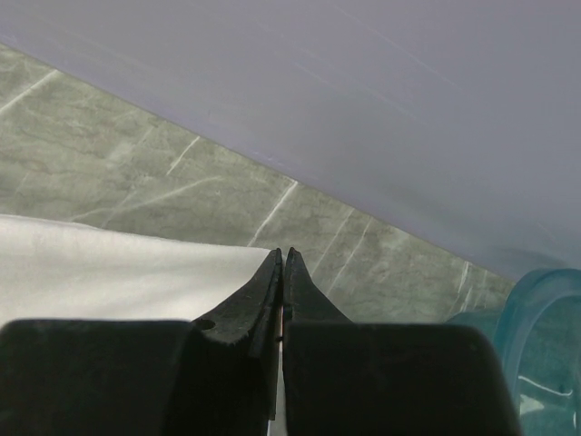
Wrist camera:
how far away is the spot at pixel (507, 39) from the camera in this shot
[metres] approx. 0.113 m
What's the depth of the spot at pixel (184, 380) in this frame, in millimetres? approx. 34 mm
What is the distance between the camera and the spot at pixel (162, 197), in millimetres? approx. 203 mm
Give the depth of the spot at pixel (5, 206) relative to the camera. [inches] approx. 6.8 in
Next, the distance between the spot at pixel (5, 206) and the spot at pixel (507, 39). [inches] approx. 8.8 in
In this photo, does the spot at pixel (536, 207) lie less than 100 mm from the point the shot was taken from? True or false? false
